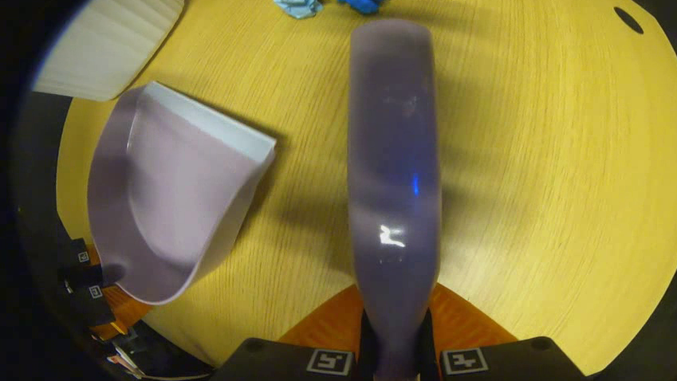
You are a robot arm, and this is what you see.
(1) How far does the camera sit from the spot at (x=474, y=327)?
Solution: The spot at (x=474, y=327) sits about 7.8 cm away.
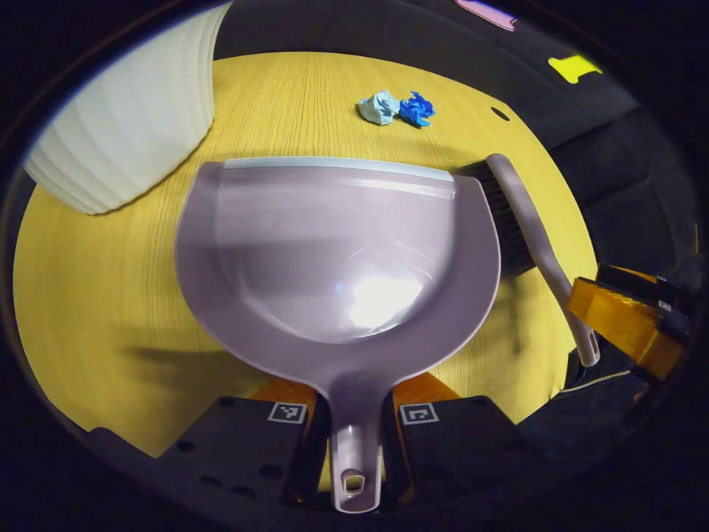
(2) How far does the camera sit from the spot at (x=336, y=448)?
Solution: The spot at (x=336, y=448) sits about 8.2 cm away.
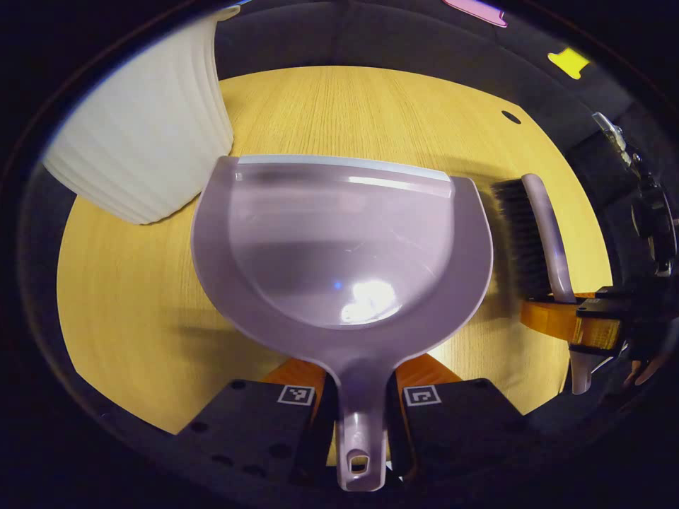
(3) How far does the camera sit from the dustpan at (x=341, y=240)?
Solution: The dustpan at (x=341, y=240) sits about 15.4 cm away.
